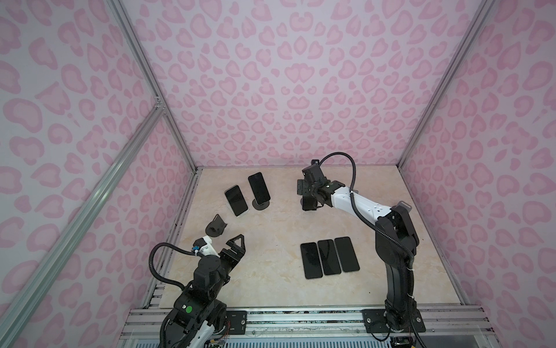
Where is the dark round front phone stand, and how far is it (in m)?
(215, 228), 0.922 m
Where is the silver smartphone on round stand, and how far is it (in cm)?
(259, 189), 98.7 cm
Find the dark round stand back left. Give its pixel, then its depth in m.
(259, 206), 1.050 m
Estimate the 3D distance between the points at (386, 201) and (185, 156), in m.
1.076
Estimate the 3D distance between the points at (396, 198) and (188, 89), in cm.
109.3
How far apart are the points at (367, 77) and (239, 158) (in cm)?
74.0
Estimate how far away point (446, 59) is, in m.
0.845
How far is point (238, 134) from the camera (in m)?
1.100
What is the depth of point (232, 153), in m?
1.187
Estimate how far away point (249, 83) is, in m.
0.916
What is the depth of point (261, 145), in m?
1.155
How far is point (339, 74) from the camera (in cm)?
89.4
